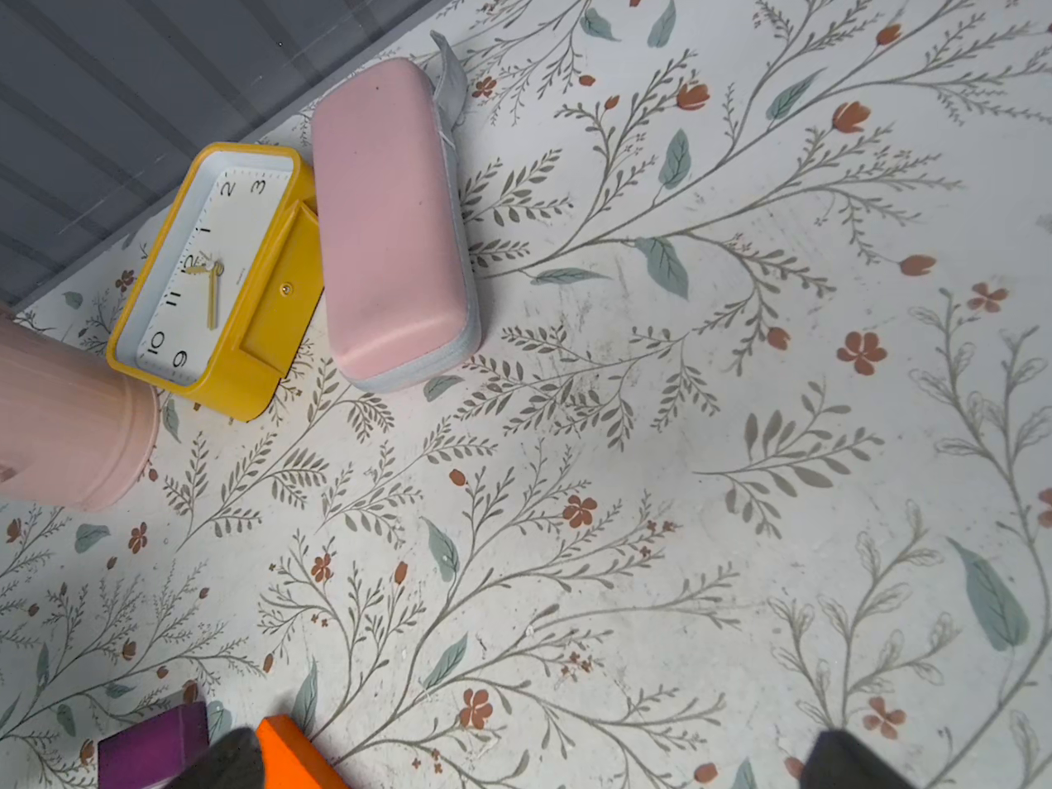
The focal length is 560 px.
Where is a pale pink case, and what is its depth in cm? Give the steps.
Pixel: (389, 223)
Edges: (385, 61), (407, 386)
Span in the image = √((407 - 385)² + (386 - 61)²) = 326 px
True span ≈ 17.0 cm
Depth = focal length × true span / span in the image = 560 × 17.0 / 326 = 29.2 cm
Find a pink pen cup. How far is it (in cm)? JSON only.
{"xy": [6, 403], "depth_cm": 28.4}
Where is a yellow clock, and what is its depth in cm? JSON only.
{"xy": [221, 275], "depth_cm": 32.8}
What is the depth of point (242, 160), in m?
0.348
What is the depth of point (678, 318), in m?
0.255
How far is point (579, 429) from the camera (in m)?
0.258
